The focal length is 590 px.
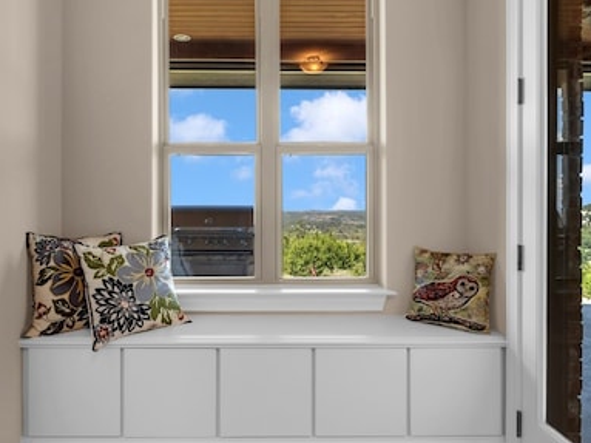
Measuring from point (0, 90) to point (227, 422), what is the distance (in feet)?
5.05

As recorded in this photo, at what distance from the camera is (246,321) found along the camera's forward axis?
269 centimetres

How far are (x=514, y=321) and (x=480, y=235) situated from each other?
18.1 inches

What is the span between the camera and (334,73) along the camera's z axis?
300cm

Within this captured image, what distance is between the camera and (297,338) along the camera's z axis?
2.40 metres

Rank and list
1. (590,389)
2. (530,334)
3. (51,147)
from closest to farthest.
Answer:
1. (590,389)
2. (530,334)
3. (51,147)

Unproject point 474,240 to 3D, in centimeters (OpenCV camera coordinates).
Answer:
(81, 8, 274)

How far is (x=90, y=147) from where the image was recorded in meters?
2.77

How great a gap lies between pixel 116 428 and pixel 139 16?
6.06ft

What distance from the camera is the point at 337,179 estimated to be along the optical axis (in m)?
3.02

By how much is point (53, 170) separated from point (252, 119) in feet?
3.25

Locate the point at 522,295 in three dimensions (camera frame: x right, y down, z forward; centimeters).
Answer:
(85, 28, 229)

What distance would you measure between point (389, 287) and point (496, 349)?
1.96 ft

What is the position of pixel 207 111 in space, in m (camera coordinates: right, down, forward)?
(-0.45, -0.56, 2.98)

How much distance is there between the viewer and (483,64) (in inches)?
103

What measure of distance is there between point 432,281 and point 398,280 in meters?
0.22

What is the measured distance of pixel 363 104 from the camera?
3.01 metres

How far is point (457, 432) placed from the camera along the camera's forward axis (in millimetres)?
2433

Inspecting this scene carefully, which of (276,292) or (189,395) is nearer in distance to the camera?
(189,395)

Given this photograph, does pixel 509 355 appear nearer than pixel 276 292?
Yes

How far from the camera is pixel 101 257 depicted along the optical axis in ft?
8.00

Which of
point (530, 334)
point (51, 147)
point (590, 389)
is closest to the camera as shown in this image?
point (590, 389)
